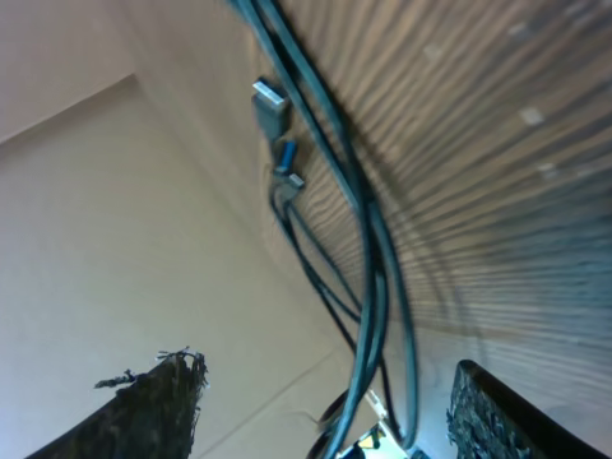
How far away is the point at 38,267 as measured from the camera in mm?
755

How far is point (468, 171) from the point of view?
0.093 meters

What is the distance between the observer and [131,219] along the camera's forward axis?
0.778 meters

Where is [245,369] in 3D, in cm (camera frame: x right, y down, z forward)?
(-10.7, 24.9, 74.4)

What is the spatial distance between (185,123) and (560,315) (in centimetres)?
50.3

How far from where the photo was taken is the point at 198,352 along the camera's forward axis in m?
0.742

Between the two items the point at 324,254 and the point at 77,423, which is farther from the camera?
the point at 77,423

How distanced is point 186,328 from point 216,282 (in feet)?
0.310

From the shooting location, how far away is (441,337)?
0.189 m

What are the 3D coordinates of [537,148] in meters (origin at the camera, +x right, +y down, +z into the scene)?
(0.042, -0.015, 0.071)

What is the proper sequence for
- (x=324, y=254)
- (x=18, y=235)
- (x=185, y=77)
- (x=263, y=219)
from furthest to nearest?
(x=18, y=235)
(x=263, y=219)
(x=185, y=77)
(x=324, y=254)

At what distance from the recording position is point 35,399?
0.716 meters

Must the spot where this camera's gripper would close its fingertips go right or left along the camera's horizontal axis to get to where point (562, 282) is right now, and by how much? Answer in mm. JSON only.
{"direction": "right", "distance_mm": 52}

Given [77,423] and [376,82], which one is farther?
[77,423]

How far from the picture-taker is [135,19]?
1.165ft

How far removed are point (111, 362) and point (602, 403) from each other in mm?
773

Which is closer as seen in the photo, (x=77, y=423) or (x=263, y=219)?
(x=263, y=219)

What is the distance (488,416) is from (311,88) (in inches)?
3.94

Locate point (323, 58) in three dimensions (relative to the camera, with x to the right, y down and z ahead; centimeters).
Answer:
(0.5, -4.9, 11.8)

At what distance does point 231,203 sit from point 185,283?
0.180 meters

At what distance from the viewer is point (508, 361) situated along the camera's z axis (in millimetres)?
141

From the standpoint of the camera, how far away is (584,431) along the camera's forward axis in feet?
0.407

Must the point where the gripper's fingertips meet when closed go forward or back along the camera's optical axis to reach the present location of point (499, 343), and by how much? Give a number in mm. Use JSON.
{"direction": "forward", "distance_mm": 43}

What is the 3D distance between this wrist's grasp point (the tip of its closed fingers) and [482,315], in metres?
0.068

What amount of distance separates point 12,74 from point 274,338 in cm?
56.8

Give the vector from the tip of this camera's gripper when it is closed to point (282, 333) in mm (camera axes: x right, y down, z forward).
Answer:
(-47, 156, 667)

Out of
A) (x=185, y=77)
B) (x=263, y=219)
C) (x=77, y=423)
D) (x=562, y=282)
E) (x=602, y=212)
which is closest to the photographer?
(x=602, y=212)
